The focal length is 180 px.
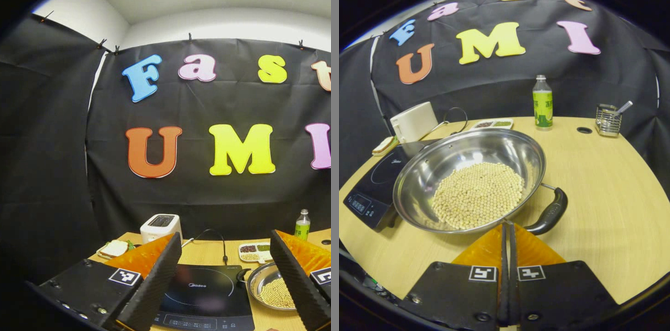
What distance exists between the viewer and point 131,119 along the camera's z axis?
0.954m

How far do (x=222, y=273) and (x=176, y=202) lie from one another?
502mm

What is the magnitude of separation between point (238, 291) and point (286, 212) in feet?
2.023

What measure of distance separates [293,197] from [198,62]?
1029 millimetres

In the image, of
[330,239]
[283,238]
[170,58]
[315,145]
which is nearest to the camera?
[283,238]

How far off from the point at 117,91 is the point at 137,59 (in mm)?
286

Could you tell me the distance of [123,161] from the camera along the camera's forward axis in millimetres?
947

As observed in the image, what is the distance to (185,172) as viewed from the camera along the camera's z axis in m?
0.875

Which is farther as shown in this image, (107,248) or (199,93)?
(199,93)

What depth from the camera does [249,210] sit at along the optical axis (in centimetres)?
78.2

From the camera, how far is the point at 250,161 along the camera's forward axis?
2.600 feet

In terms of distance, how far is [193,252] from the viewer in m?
0.655

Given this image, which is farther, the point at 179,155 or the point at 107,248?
the point at 179,155

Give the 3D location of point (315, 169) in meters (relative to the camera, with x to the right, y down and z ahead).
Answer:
(0.755, 0.034, 0.656)

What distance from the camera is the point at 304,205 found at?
0.668 metres

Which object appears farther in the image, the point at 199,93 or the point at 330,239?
the point at 199,93

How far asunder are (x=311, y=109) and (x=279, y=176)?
0.483m

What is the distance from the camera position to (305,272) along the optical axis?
0.176ft

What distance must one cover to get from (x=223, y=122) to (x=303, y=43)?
1.020 meters

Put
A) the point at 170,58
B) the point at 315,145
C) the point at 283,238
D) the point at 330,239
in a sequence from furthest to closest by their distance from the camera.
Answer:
the point at 170,58, the point at 315,145, the point at 330,239, the point at 283,238

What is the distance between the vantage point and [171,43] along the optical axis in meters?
0.921

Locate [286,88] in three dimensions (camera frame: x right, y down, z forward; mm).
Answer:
(637, -504, 723)

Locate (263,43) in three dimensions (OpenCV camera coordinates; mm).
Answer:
(539, -919, 753)
